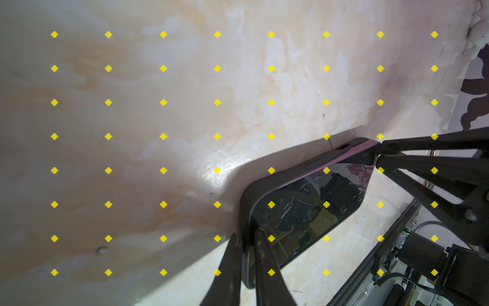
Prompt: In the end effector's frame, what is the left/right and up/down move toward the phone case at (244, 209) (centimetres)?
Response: Left by 0.0 centimeters / up by 1.8 centimeters

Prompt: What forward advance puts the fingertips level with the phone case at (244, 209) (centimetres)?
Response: 0.6 centimeters

